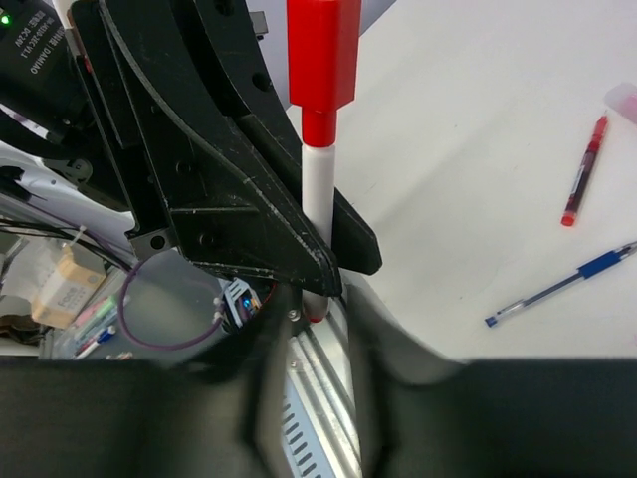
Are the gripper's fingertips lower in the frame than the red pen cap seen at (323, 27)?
yes

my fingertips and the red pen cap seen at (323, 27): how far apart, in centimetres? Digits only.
9.5

